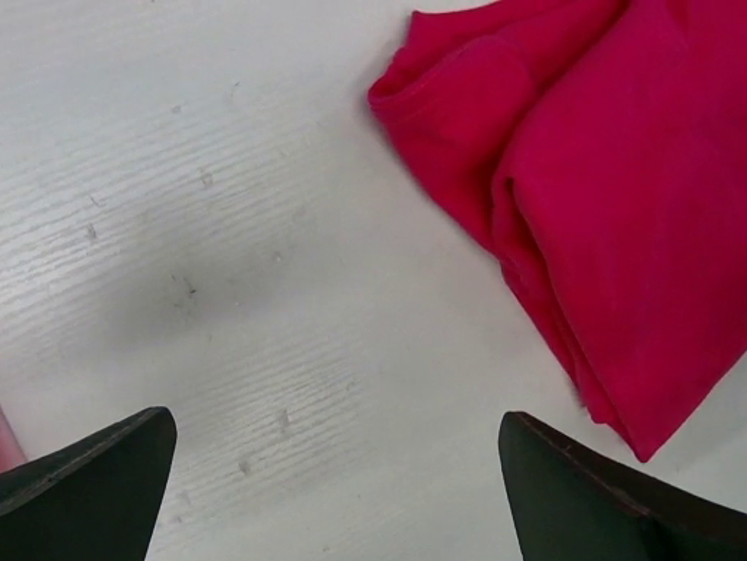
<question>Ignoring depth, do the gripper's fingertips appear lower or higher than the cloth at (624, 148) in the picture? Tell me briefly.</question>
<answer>The gripper's fingertips are lower in the picture.</answer>
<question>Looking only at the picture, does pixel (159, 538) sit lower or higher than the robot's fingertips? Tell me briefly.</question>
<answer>Pixel (159, 538) is lower in the picture.</answer>
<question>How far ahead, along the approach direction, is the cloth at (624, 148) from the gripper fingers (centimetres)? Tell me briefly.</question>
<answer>Around 16.1 cm to go.</answer>
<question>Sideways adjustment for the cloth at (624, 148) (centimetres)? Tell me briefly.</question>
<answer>Just about 13.1 cm to the right.</answer>
